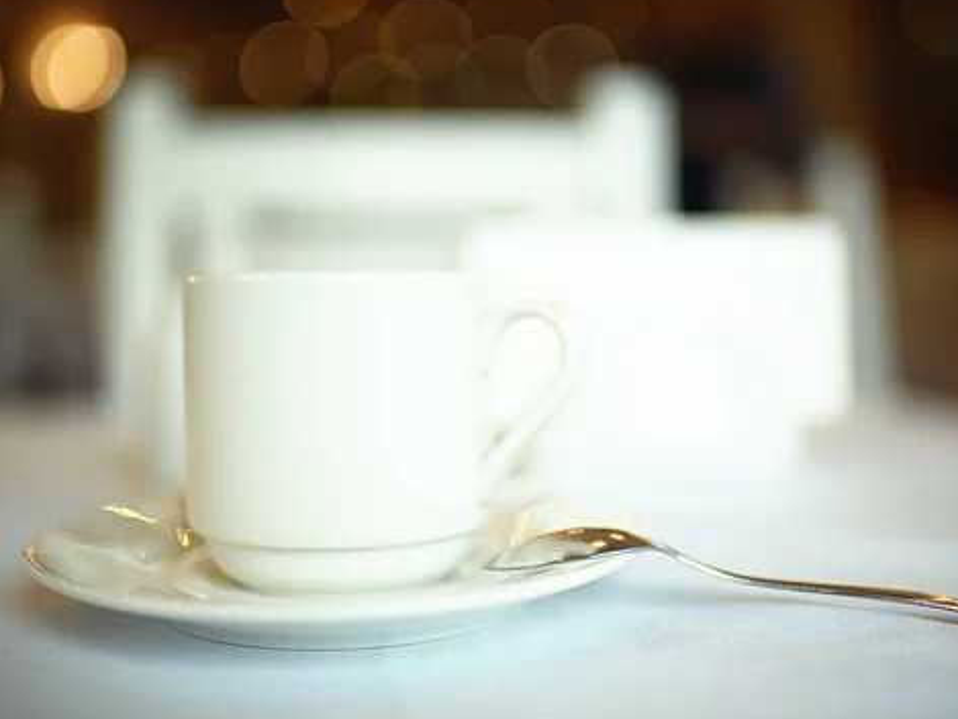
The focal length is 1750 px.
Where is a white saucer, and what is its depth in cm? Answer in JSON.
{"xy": [244, 617], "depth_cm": 40.3}
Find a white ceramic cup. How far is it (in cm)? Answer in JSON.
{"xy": [348, 423], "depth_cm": 44.6}
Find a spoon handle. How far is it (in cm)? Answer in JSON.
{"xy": [875, 595], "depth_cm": 44.1}
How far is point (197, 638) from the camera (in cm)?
43.2
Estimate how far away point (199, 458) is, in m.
0.463
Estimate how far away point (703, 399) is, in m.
0.666
